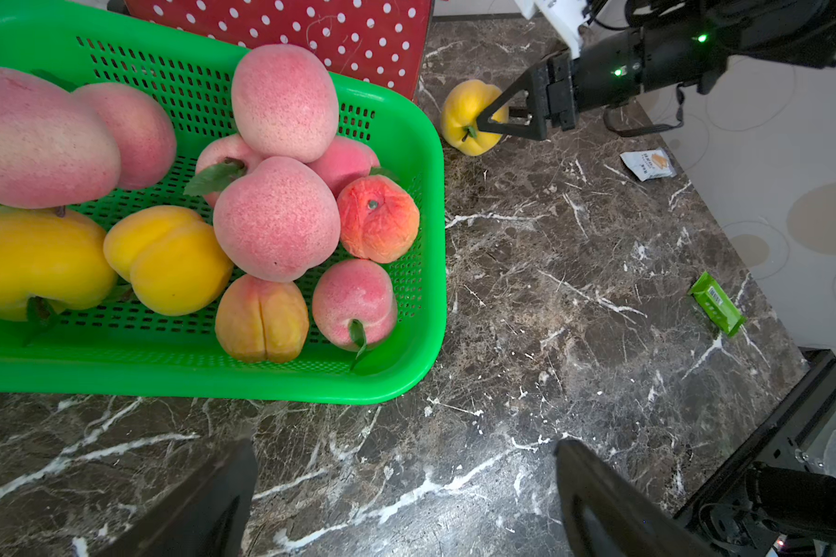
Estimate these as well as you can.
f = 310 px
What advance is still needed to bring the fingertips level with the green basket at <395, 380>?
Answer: ~103 mm.
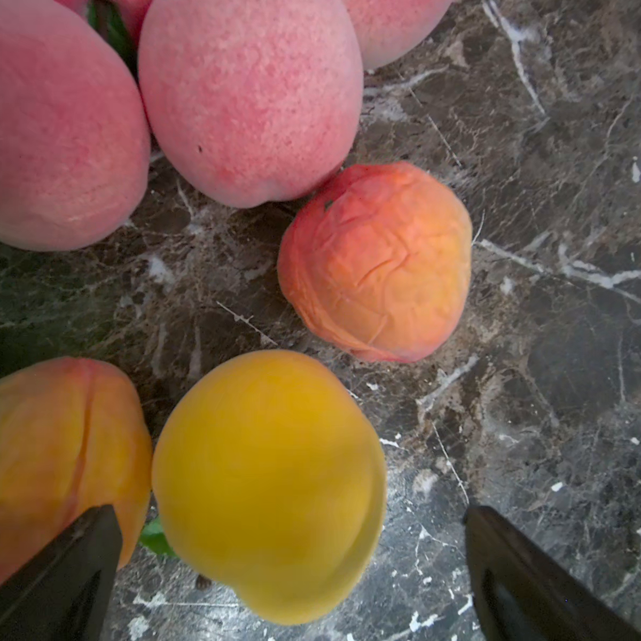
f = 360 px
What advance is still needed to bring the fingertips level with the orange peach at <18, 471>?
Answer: ~8 mm.
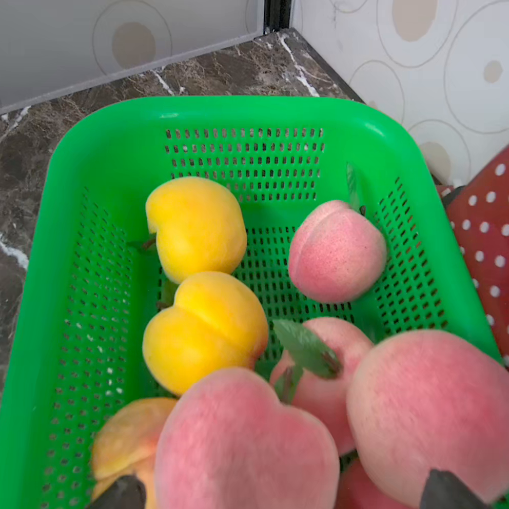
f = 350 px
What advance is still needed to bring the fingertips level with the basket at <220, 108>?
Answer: ~237 mm.
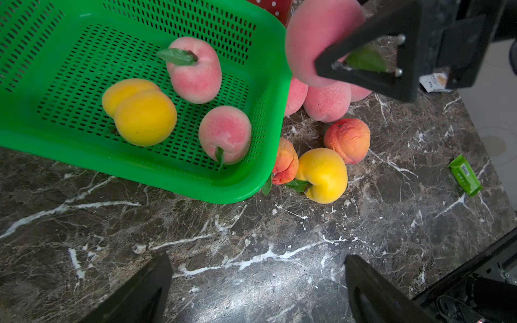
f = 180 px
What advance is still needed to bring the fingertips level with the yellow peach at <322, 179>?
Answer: ~164 mm.
